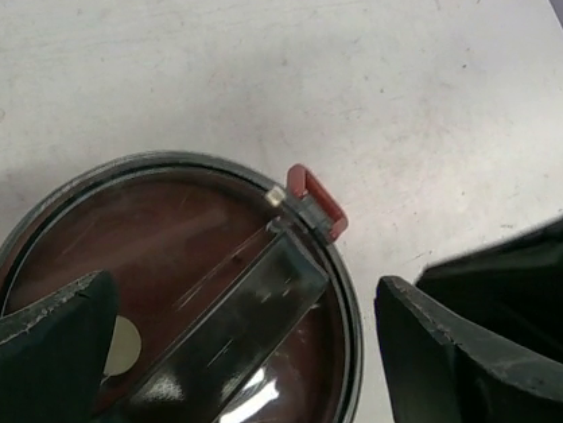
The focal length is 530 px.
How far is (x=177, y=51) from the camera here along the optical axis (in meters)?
0.382

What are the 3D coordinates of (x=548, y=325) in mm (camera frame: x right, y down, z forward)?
(108, 46, 214)

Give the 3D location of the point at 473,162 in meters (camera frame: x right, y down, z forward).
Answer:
(0.178, -0.045, 0.499)

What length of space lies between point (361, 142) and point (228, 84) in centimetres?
12.2

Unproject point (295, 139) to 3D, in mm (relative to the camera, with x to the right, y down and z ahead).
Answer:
(11, -55, 412)

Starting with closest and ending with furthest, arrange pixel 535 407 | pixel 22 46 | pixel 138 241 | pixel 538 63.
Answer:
1. pixel 535 407
2. pixel 138 241
3. pixel 22 46
4. pixel 538 63

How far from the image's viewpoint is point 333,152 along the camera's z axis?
16.75 inches

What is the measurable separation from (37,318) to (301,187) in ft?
0.464

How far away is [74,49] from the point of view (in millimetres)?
347

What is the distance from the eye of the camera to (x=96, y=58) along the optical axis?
0.352 m

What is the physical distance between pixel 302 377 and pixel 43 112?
0.773 ft

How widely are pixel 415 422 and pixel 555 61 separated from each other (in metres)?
0.605

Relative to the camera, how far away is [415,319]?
11.0 centimetres

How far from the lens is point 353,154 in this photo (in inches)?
17.12

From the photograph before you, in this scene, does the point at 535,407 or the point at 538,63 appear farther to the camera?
the point at 538,63

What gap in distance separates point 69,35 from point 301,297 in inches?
10.67

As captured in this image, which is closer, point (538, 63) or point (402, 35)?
point (402, 35)

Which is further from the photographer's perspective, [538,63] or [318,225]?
[538,63]

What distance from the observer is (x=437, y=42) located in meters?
0.517

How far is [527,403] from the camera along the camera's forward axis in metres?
0.064

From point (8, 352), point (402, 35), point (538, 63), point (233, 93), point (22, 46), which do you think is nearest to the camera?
point (8, 352)

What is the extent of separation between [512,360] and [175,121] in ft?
1.036

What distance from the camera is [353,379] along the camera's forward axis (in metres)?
0.210
